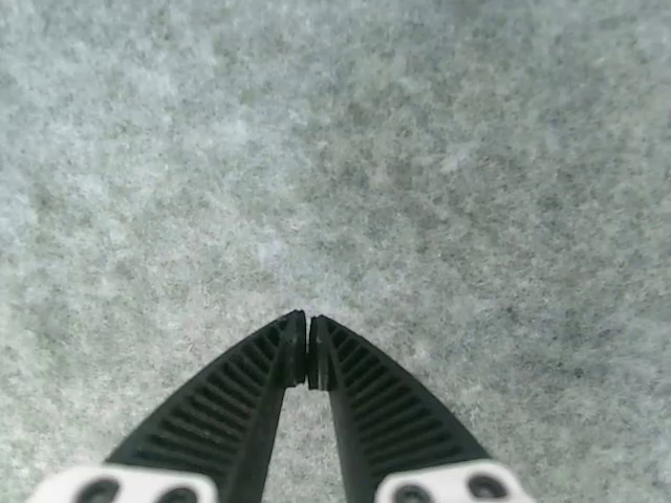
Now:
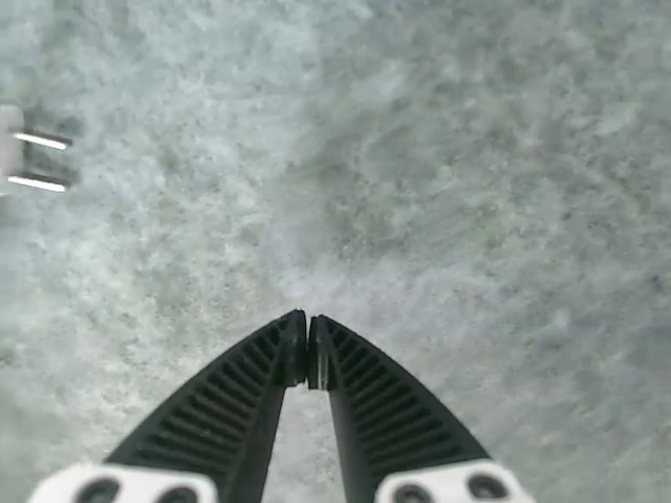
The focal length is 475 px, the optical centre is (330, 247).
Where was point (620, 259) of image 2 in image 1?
[472, 296]
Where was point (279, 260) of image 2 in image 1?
[152, 299]
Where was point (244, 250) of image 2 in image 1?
[117, 290]
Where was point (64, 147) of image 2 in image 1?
out of view
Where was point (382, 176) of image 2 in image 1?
[246, 218]
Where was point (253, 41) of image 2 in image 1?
[115, 91]
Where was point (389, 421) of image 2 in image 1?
on the gripper
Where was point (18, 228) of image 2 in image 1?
out of view
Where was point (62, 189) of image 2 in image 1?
out of view
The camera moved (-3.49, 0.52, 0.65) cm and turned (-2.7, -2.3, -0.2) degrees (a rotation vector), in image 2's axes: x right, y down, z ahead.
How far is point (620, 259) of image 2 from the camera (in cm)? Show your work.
Same point in image 1: (472, 296)
Lens distortion: small
With the camera's turn undone = (472, 296) rotated by (2.7, 2.3, 0.2) degrees = (492, 274)
Parallax in x = 492 − 620 = -128 px
Pixels from centre = 492 − 330 = 162 px
Depth = (focal length × move right − pixels from centre × move ahead) ÷ parallax = (475 × (-3.49) − 162 × 0.65) ÷ (-128) = (-1657.75 − 105.3) ÷ (-128) = -1763.05 ÷ (-128) = 13.8 cm
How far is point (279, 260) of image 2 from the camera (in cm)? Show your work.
Same point in image 1: (152, 299)
Lens distortion: small
With the camera's turn undone = (152, 299) rotated by (2.7, 2.3, 0.2) degrees = (174, 275)
Parallax in x = 174 − 279 = -105 px
Pixels from centre = 174 − 330 = -156 px
Depth = (focal length × move right − pixels from centre × move ahead) ÷ parallax = (475 × (-3.49) − (-156) × 0.65) ÷ (-105) = (-1657.75 − (-101.4)) ÷ (-105) = -1556.35 ÷ (-105) = 14.8 cm
